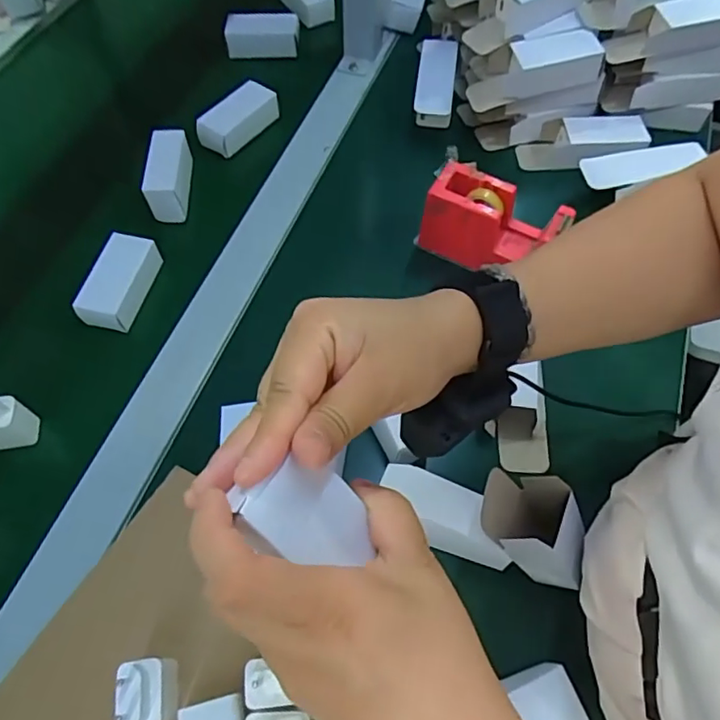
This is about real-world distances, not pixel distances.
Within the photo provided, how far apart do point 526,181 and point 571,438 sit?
0.309 meters

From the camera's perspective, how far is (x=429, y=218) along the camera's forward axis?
527mm

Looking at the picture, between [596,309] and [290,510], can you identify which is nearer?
[290,510]

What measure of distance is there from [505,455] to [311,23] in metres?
0.649

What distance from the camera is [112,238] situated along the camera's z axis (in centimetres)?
54.5

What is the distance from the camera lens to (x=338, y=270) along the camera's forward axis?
0.741 meters

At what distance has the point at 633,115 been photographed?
61.9cm

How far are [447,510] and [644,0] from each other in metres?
0.550

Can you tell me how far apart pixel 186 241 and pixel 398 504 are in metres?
0.574

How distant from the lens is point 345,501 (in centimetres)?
22.9

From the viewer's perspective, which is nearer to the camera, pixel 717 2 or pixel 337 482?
pixel 337 482

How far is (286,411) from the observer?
8.16 inches

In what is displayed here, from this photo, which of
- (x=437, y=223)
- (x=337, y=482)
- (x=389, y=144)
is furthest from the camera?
(x=389, y=144)

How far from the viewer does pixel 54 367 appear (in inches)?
30.92

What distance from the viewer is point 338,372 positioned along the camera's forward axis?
9.01 inches

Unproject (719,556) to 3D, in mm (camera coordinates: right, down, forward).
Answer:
(131, 72, 204)

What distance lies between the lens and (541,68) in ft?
1.879

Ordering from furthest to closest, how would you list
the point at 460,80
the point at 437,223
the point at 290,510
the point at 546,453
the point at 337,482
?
1. the point at 460,80
2. the point at 437,223
3. the point at 546,453
4. the point at 337,482
5. the point at 290,510

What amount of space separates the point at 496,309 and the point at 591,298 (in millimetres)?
79

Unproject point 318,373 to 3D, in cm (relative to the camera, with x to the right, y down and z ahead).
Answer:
(-1.6, 0.5, 21.8)

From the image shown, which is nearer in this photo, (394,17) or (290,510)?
(290,510)

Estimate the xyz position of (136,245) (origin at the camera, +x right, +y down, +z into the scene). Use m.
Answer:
(-0.218, -0.111, 0.545)

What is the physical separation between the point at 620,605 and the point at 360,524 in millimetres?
188
